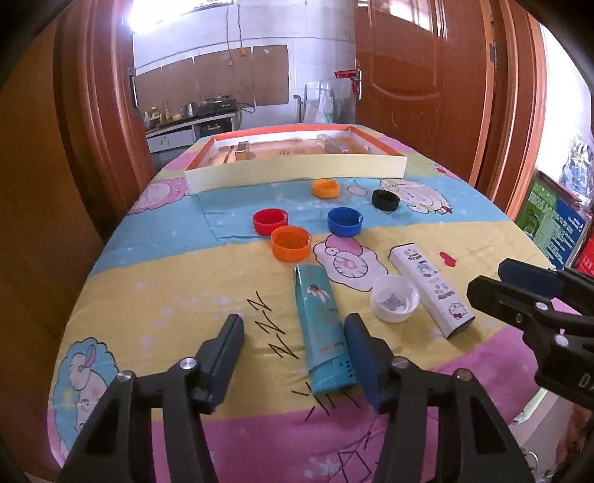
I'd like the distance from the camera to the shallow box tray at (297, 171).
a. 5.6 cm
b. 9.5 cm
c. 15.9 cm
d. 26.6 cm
d
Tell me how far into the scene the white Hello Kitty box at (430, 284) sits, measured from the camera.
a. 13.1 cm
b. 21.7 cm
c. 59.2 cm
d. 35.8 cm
a
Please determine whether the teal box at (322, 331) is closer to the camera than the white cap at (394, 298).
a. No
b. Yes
b
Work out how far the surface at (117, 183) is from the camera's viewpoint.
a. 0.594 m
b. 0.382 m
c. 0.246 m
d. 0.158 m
c
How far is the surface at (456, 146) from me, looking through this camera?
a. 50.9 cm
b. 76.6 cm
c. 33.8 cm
a
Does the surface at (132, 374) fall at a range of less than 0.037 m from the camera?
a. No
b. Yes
a
